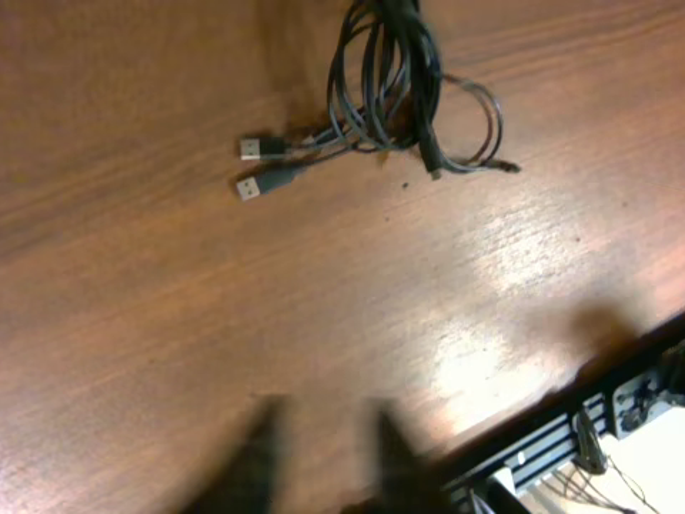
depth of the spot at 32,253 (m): 0.277
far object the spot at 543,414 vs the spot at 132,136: spot at 543,414
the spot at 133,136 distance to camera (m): 0.283
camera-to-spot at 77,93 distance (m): 0.268
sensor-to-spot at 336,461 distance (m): 0.393
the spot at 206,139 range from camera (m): 0.299
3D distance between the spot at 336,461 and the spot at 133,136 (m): 0.299
